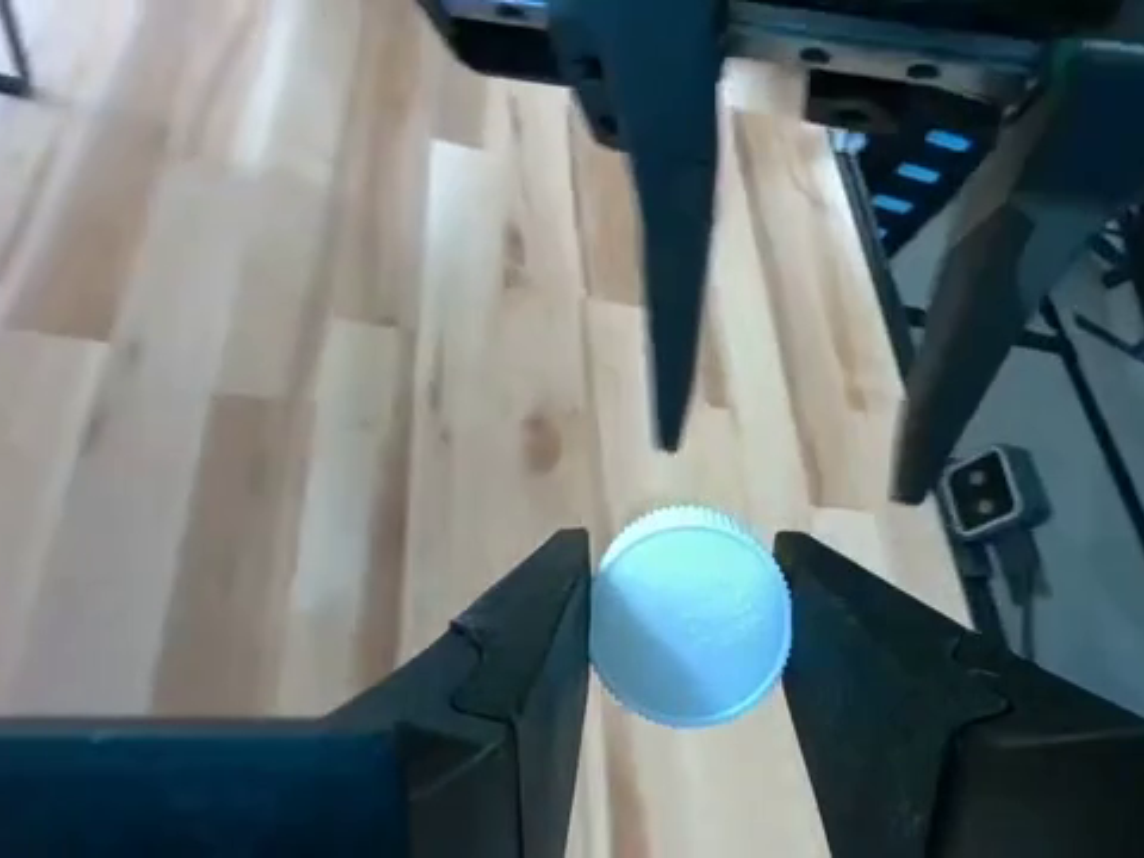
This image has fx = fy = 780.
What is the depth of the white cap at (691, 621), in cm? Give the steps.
Real size ≈ 2.8 cm
Endpoints: (691, 506), (691, 728)
Apparent size = 728 − 506 = 222 px
Distance from the camera = focal length × real size ÷ apparent size = 780 × 2.8 ÷ 222 = 9.8 cm
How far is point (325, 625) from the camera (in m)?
0.310
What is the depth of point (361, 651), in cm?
31.0
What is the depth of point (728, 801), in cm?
33.7
